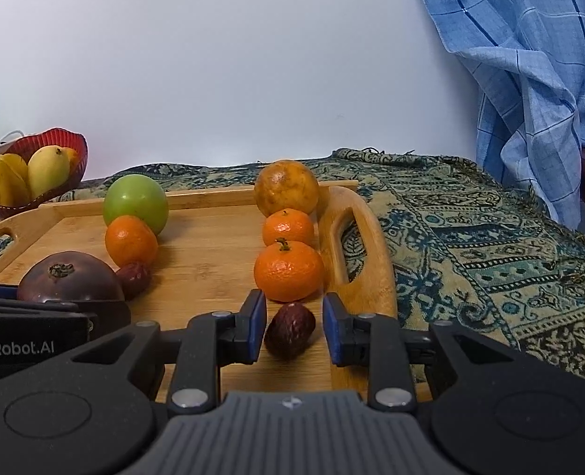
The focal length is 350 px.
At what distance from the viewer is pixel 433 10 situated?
50.6cm

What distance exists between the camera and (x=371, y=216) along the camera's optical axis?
0.225 meters

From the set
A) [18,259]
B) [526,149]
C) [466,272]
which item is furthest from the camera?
[526,149]

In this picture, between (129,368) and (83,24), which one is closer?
(129,368)

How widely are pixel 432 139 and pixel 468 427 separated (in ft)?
2.337

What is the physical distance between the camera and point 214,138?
2.187 feet

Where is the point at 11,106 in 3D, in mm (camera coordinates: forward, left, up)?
(612, 705, 311)

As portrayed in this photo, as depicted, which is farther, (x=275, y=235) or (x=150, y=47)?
(x=150, y=47)

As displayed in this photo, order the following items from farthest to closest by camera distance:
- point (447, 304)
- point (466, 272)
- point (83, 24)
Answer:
point (83, 24) > point (466, 272) > point (447, 304)

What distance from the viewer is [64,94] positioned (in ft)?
2.012

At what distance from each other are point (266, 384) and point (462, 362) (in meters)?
0.104

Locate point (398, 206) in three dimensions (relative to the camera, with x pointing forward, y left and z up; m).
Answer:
(0.340, -0.107, 0.030)

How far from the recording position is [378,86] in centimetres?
62.3

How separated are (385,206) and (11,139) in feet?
2.781

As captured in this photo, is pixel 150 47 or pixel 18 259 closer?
pixel 18 259

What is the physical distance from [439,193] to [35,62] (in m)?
0.872

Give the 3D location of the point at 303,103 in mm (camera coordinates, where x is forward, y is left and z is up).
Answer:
(640, -21, 258)

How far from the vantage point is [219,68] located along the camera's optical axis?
0.608 meters

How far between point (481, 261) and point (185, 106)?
604 millimetres

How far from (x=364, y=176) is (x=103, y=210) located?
325mm

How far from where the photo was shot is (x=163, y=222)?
0.915ft

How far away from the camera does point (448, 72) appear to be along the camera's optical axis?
60.7cm

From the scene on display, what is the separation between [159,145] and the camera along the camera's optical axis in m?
0.670
